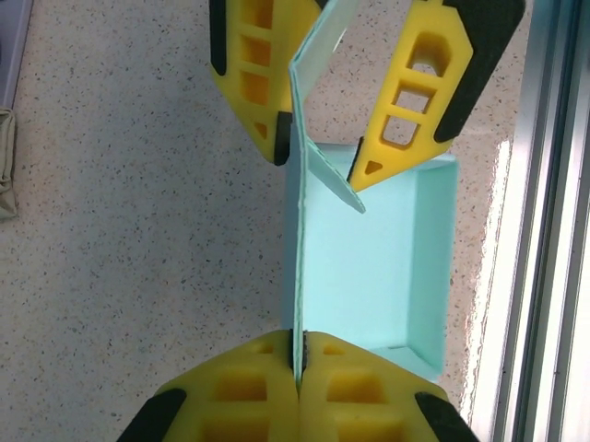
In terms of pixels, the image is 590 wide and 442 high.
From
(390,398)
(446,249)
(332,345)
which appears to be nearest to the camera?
(390,398)

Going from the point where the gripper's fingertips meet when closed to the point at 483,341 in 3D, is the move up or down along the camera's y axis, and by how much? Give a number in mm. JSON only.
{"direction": "down", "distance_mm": 61}

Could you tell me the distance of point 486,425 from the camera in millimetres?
273

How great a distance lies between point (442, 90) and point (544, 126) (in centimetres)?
25.1

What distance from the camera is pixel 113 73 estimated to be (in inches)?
13.82

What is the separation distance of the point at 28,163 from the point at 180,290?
0.208 metres

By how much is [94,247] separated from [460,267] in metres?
0.327

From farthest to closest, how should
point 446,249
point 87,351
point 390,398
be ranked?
1. point 87,351
2. point 446,249
3. point 390,398

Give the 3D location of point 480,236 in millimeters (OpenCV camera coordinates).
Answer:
(149, 13, 286)

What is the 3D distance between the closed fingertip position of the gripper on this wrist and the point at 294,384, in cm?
2.8

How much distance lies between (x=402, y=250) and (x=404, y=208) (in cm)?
2.9

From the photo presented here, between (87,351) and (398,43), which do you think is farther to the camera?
(87,351)

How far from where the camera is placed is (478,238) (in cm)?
28.6

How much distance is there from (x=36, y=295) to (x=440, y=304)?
1.190 feet

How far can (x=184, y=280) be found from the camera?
1.054ft

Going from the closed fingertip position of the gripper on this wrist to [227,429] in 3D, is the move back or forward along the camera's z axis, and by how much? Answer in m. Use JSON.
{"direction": "back", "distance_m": 0.034}

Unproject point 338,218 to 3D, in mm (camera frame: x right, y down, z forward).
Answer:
(30, -1, 249)

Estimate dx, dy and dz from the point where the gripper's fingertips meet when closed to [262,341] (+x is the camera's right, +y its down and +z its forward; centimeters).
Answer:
(-0.9, -0.7, -1.1)

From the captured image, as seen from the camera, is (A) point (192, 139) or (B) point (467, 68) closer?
(B) point (467, 68)

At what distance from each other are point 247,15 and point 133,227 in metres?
0.274

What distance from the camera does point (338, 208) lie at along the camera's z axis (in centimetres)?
24.8

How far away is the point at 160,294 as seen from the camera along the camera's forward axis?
324mm

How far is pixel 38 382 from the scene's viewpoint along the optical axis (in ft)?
1.098

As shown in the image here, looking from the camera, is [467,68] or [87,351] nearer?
[467,68]

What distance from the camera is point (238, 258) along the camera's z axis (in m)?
0.315

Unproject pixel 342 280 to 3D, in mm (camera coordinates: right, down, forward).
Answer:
(34, 42, 254)

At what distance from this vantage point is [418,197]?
0.246 m
